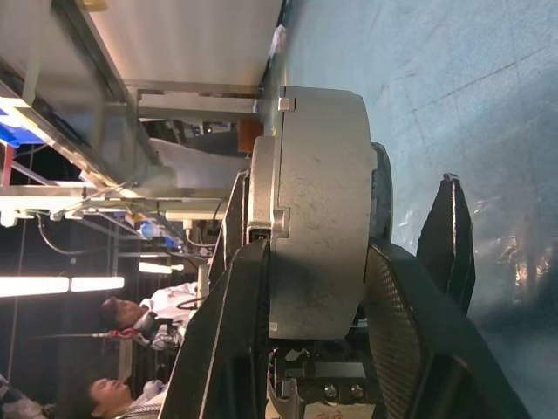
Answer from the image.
Looking at this photo, what's the depth of pixel (67, 30)? Use a full sentence. The depth at pixel (67, 30) is 25.0 inches.
What distance separates pixel (216, 25) from pixel (319, 178)? Use a full sentence. Between pixel (216, 25) and pixel (319, 178), the distance is 33.3 inches.
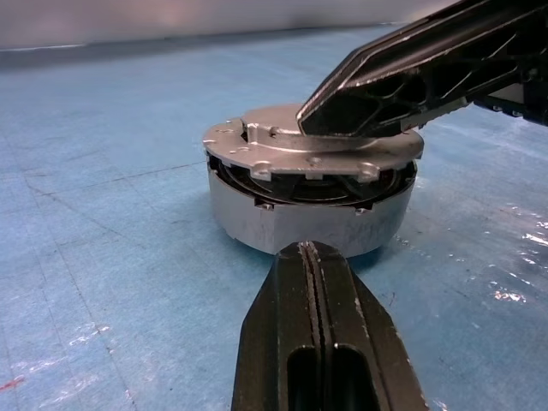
Looking at this photo, what's the depth of pixel (372, 126)? Use a full sentence. The depth at pixel (372, 126) is 4.4 inches.
What distance separates pixel (95, 271) from pixel (5, 200)? Use a full sentence. Between pixel (95, 271) and pixel (5, 200), the distance is 3.3 inches.
